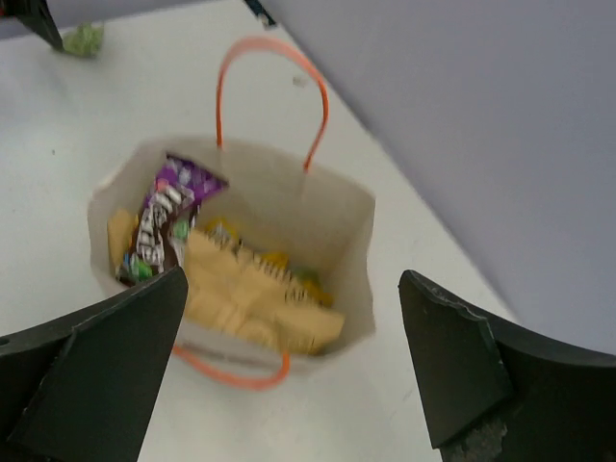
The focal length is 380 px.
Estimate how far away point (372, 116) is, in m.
0.700
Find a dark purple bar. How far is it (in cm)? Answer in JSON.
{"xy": [162, 219], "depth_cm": 29.1}
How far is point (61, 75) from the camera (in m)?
0.622
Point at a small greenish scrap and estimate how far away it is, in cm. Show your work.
Pixel: (87, 38)
Endpoints: (83, 24), (83, 57)
Size in the image = 57 − 24 = 33 px
Physical size ≈ 5.9 cm
Distance = focal length × physical size / size in the image = 380 × 5.9 / 33 = 67.9 cm
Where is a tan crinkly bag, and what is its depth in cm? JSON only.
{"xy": [252, 294], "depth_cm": 30.8}
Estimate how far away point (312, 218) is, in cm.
37.0
